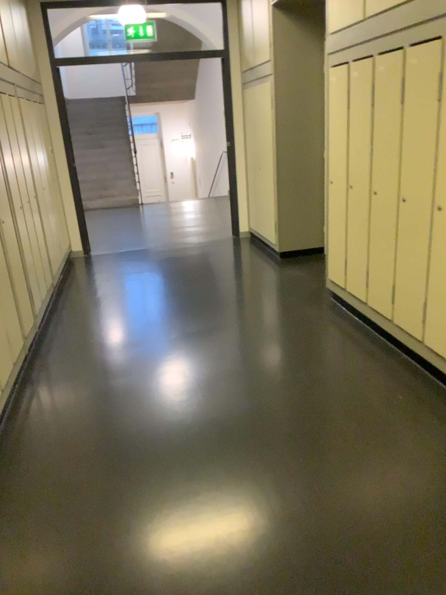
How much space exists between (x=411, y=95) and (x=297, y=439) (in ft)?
6.12

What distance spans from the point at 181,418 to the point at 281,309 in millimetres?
1626

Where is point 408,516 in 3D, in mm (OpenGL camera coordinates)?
(711, -856, -1852)

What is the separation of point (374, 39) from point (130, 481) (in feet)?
8.96

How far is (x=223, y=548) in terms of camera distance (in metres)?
1.78

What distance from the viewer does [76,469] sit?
2.25 metres

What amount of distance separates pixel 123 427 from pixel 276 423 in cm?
80

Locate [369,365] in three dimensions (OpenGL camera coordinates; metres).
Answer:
(0.90, -0.45, -2.99)

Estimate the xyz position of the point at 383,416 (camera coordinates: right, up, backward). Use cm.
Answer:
(82, -63, -247)

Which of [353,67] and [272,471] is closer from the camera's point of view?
[272,471]

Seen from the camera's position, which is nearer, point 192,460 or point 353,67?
point 192,460

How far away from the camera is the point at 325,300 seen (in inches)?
161

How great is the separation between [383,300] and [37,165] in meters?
2.96

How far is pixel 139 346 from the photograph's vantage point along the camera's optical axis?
3.46 metres

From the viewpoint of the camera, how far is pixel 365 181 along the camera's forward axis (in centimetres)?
322

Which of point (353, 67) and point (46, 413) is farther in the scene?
point (353, 67)

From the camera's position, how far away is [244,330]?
362cm

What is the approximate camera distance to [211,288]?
4562 millimetres

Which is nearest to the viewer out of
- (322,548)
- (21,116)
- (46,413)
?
(322,548)

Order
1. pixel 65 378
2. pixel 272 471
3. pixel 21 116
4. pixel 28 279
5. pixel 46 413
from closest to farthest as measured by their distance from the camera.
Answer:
pixel 272 471 → pixel 46 413 → pixel 65 378 → pixel 28 279 → pixel 21 116

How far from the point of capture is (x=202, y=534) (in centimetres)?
184

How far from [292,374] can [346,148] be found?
5.38 ft

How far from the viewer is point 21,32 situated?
12.8ft
